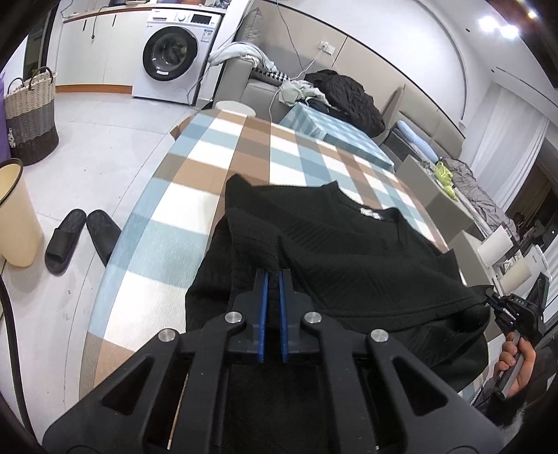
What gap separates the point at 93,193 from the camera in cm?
76.0

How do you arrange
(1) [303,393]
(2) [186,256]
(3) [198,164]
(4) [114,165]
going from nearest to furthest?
(1) [303,393], (2) [186,256], (3) [198,164], (4) [114,165]

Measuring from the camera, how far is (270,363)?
0.149 m

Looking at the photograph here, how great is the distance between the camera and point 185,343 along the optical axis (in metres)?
0.066

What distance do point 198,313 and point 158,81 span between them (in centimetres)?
219.1

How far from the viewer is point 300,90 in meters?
1.558

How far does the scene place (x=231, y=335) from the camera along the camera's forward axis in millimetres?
70

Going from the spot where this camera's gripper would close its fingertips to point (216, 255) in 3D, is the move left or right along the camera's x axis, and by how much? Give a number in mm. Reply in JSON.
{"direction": "left", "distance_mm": 50}

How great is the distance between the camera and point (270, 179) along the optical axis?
36.5 centimetres

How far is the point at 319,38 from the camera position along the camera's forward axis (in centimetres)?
183.4

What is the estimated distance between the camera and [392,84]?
219.4 centimetres

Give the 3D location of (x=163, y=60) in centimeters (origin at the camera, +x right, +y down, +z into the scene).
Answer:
(-103.1, -150.1, 142.1)

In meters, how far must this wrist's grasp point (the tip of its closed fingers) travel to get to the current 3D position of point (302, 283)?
0.088

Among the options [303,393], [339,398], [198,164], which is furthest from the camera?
[198,164]

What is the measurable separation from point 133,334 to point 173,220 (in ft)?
0.442

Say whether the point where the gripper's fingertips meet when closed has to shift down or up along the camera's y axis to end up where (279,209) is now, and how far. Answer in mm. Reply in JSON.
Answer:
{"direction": "up", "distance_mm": 49}

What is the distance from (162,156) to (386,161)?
1.468m

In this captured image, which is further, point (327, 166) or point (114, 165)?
point (114, 165)

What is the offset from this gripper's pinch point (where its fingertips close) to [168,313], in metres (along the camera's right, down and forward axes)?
(-0.089, 0.045, 0.028)

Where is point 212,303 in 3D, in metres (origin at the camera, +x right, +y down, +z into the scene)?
(-0.050, 0.068, 0.166)

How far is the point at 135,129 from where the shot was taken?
48.37 inches

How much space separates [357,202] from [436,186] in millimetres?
835

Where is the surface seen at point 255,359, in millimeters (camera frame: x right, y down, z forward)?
(-6, 47, 63)

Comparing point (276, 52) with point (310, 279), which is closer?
point (310, 279)

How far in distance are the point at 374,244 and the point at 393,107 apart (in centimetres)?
294.2

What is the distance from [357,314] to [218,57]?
6.171 ft

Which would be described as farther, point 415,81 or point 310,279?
point 415,81
